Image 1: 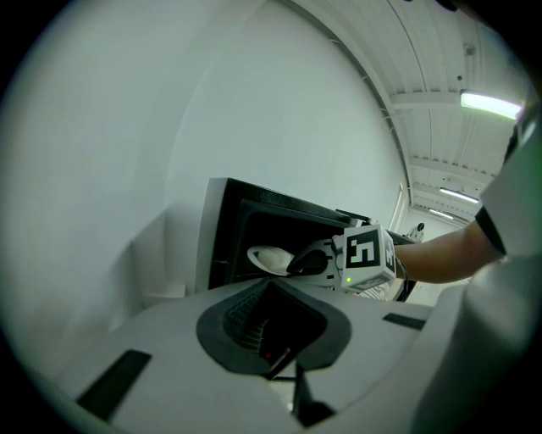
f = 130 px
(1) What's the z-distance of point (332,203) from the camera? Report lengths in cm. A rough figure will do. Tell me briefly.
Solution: Estimated at 101 cm.
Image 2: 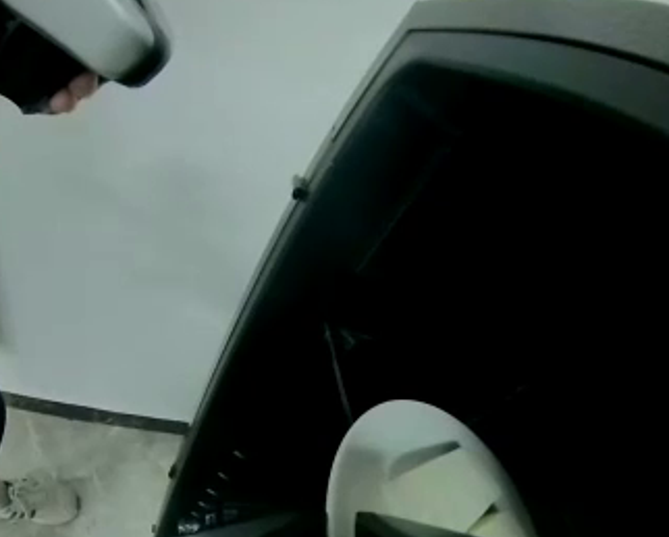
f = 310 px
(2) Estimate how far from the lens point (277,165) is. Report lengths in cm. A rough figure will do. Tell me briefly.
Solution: Roughly 50 cm from the viewpoint.
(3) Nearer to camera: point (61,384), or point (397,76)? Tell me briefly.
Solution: Should be point (397,76).
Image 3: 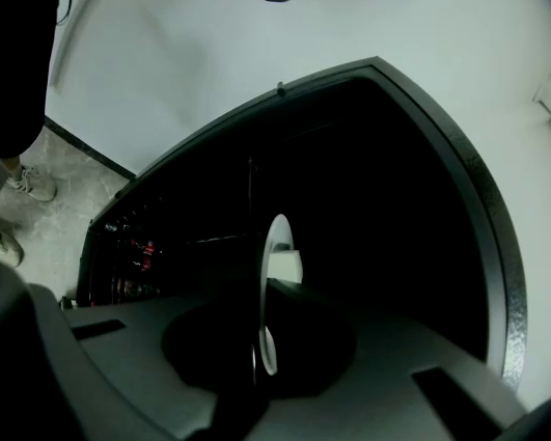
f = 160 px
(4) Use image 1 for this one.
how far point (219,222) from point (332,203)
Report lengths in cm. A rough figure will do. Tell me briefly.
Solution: That's roughly 104 cm.
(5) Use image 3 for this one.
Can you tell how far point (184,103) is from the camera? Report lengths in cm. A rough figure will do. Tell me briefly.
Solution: 37 cm.
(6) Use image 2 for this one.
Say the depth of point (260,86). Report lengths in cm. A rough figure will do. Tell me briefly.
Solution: Its depth is about 44 cm.
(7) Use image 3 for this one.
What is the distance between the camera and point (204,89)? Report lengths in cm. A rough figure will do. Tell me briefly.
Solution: Roughly 35 cm.
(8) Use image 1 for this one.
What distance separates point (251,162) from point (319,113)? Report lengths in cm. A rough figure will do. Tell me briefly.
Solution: It comes to 63 cm.
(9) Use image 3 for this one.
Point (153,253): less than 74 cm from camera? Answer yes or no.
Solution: yes
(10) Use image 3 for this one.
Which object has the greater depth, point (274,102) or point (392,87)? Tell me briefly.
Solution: My answer is point (274,102).
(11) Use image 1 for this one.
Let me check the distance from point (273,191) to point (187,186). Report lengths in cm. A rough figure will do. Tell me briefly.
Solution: Around 50 cm.
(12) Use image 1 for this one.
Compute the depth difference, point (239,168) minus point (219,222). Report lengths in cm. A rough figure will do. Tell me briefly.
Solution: 44 cm farther.
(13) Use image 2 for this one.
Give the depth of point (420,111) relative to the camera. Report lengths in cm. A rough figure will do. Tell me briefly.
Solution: Depth: 14 cm.
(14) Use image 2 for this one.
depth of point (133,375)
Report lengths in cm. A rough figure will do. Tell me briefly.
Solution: Roughly 67 cm.
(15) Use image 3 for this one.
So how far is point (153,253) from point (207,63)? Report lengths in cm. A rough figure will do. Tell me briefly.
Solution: Close to 67 cm.
